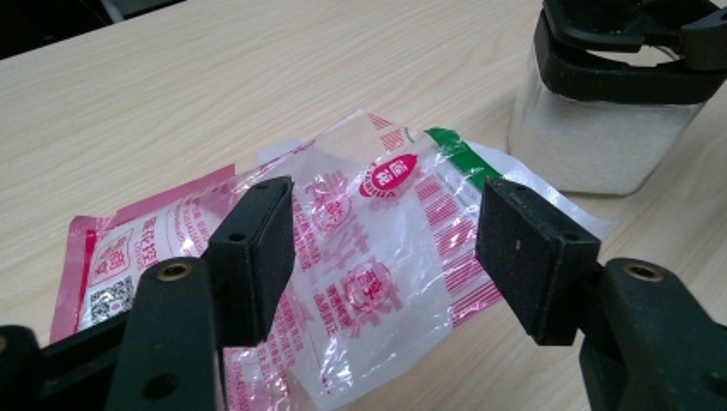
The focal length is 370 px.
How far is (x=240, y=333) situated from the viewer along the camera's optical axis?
7.9 centimetres

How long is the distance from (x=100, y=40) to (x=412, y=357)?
471 millimetres

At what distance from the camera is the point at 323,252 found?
16.1 cm

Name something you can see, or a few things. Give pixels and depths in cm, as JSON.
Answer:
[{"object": "bag", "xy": [360, 223], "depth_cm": 16.1}]

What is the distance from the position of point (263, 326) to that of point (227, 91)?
28.4 cm

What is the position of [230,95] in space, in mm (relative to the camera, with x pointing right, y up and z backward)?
(-112, 94, -313)

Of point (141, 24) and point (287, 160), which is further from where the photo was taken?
point (141, 24)

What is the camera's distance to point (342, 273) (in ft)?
0.501

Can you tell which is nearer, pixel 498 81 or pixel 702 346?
pixel 702 346

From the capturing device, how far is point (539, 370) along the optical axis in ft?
0.523

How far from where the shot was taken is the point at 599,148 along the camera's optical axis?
0.188m

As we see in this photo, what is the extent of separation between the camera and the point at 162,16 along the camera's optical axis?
0.430 metres

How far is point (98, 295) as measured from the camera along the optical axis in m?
0.169

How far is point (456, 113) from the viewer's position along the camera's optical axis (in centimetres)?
27.7

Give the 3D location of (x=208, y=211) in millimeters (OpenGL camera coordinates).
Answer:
(-69, -3, -167)

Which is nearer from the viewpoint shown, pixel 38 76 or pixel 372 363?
pixel 372 363

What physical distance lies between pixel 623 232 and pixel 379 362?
6.33 inches

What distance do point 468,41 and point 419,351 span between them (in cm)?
31.2
